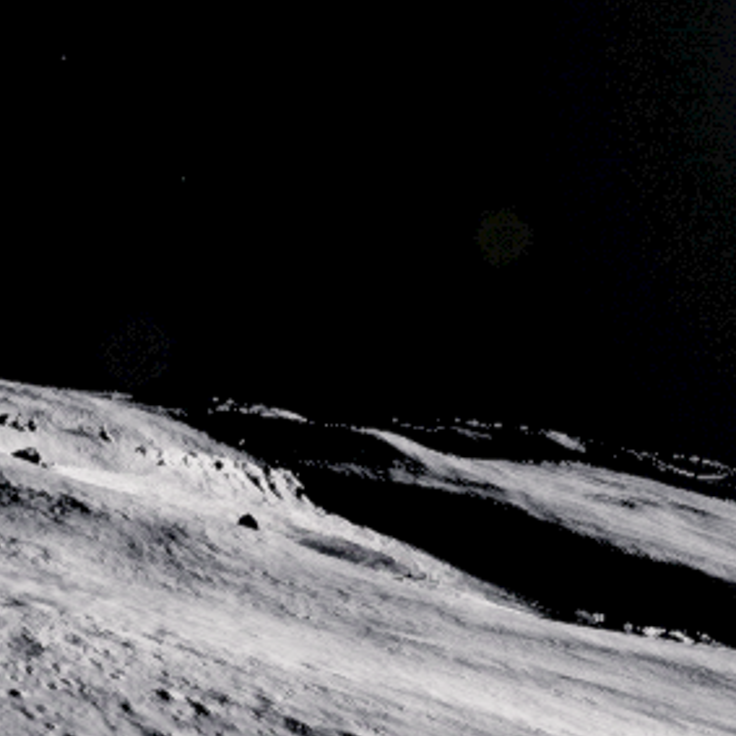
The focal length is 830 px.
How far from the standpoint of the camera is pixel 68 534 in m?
58.6

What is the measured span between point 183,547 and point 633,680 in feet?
106

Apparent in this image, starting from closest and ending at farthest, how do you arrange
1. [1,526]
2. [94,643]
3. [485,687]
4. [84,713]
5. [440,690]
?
[84,713] → [94,643] → [440,690] → [485,687] → [1,526]

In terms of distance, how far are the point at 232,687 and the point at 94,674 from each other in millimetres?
3356

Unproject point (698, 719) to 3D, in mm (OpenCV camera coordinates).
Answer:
(14318, 15229, 38449)

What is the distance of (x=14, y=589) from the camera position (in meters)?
29.8

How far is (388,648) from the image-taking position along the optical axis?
40197 mm

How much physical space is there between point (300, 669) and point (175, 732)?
987 centimetres

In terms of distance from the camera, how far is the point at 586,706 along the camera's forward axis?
34.7 m

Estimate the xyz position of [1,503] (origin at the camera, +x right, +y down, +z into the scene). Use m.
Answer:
(-28.13, 10.30, 64.07)

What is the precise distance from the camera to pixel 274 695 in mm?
20650

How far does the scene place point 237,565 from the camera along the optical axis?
199ft

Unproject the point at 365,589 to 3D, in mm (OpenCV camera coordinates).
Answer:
(-340, 15871, 61967)

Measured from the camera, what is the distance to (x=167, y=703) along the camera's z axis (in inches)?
704

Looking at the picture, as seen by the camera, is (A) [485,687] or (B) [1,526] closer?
(A) [485,687]

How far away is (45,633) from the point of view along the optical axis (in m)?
21.7

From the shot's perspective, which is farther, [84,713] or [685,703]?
[685,703]

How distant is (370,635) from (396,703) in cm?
2089

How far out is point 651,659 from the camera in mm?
54431

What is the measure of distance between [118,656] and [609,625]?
61.3 m

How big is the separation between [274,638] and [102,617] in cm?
967

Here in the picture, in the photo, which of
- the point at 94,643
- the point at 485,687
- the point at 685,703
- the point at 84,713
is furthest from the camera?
the point at 685,703
